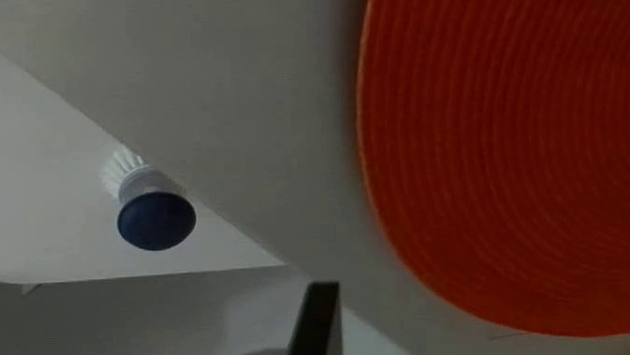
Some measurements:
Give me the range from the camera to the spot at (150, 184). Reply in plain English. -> 0.565 m from the camera.
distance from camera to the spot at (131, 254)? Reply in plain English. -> 0.655 m.
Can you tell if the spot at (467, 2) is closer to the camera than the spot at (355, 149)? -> yes
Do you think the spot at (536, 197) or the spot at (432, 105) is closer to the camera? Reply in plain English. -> I'd say the spot at (432, 105).
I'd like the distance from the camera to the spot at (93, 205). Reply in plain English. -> It's roughly 0.614 m from the lens.
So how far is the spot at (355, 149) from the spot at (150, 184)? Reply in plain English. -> They're about 0.331 m apart.
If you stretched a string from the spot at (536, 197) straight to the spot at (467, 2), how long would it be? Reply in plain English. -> I get 0.105 m.
